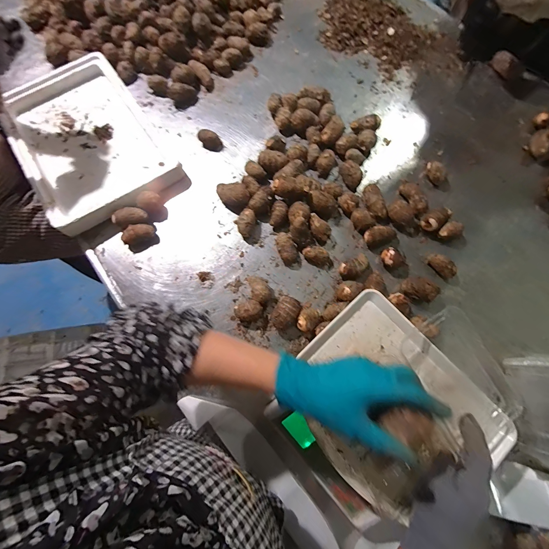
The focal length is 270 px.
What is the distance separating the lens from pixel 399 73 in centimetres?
72.3

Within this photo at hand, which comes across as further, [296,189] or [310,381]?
[296,189]

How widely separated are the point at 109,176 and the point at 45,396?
58.0cm

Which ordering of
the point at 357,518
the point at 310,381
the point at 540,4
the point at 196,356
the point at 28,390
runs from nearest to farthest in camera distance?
the point at 28,390 → the point at 310,381 → the point at 196,356 → the point at 357,518 → the point at 540,4

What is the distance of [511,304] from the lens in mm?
570

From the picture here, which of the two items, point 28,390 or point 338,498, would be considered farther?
point 338,498

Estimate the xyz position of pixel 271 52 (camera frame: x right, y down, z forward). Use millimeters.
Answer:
(-8, -649, 773)

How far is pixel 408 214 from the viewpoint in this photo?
1.891ft

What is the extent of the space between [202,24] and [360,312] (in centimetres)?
83.3

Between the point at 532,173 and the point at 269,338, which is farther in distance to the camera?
the point at 532,173

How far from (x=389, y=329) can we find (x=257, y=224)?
35.3 cm

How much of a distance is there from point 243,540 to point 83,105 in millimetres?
946

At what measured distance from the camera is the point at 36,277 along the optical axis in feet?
4.53

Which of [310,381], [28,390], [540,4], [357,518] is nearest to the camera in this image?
[28,390]

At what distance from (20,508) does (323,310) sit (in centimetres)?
47.8

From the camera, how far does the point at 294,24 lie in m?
0.79

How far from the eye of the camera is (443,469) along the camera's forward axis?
12.85 inches

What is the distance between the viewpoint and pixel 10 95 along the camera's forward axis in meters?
0.67

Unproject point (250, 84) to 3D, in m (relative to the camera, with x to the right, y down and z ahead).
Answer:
(-0.065, -0.529, 0.741)

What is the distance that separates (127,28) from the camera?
2.305 ft

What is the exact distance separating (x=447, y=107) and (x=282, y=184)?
512mm

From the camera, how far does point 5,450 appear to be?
0.551 feet

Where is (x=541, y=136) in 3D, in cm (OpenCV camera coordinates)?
(63.1, -32.6, 62.4)
